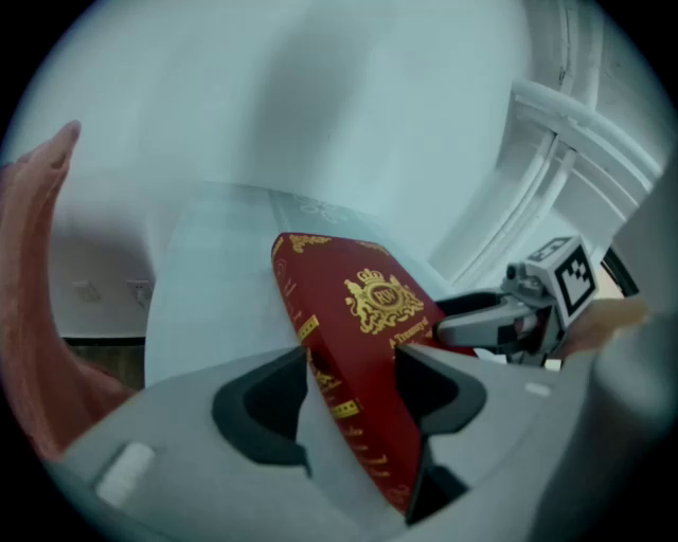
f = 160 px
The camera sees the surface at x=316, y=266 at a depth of 15 centimetres.
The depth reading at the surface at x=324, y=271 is 15 centimetres.
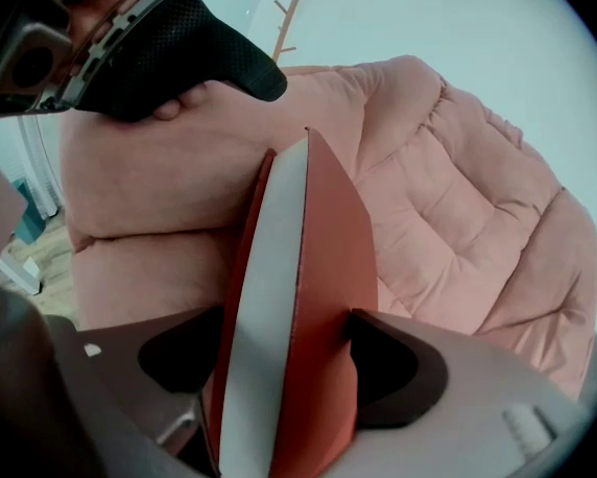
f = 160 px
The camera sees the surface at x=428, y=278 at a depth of 23 centimetres.
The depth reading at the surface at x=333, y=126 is 19 centimetres.
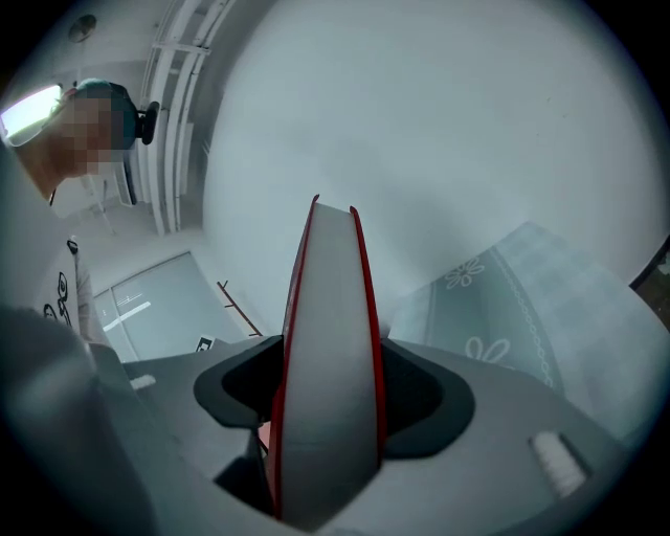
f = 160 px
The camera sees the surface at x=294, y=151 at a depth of 70 centimetres.
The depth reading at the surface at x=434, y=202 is 50 centimetres.
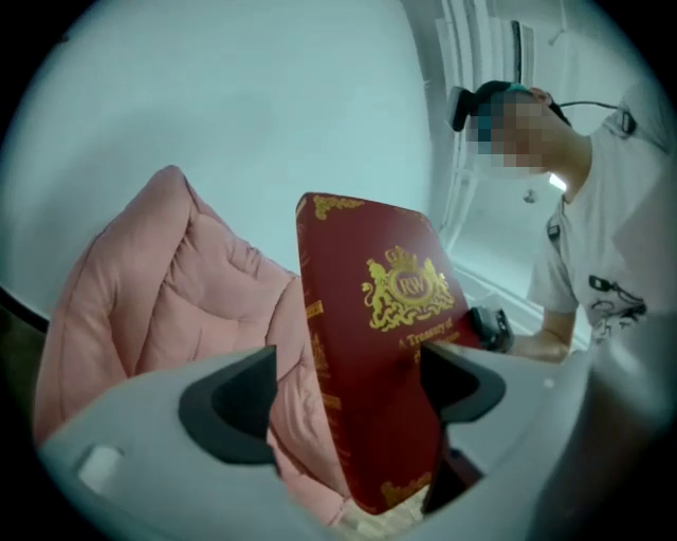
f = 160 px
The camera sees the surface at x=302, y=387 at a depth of 42 centimetres.
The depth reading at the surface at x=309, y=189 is 71 centimetres.
